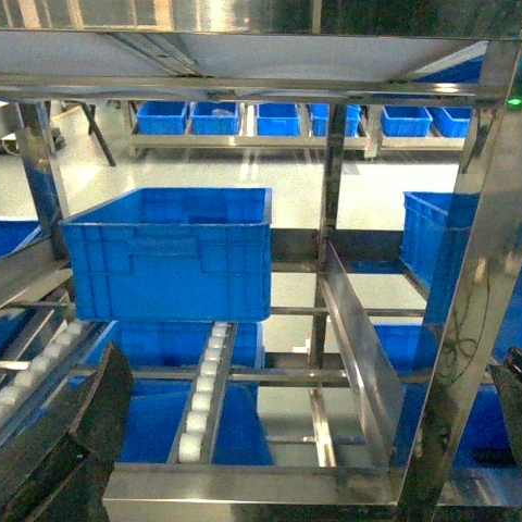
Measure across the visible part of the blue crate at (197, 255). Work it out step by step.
True size ≈ 30.5 cm
Opposite edges: (71, 255), (270, 255)
Apparent size = 270 − 71 = 199 px
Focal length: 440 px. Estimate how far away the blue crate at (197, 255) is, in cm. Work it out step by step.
Distance = focal length × true size ÷ apparent size = 440 × 30.5 ÷ 199 = 67.4 cm
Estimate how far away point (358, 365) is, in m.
0.656
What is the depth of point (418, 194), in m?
1.048
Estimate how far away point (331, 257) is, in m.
1.008
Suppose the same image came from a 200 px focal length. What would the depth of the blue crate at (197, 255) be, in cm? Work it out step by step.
Distance = focal length × true size ÷ apparent size = 200 × 30.5 ÷ 199 = 30.7 cm
